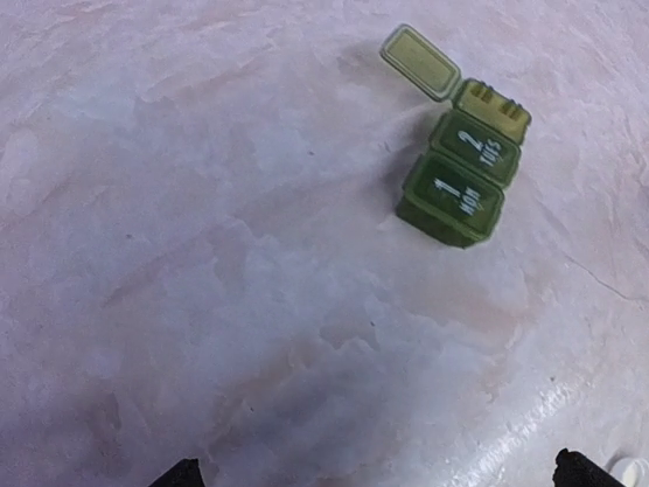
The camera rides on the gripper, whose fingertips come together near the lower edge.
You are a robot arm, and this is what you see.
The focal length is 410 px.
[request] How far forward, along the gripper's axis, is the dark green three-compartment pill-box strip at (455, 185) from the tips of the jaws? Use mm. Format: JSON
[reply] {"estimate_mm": 105}
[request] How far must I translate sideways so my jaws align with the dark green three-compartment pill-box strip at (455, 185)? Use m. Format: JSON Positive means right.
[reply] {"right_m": 0.033}
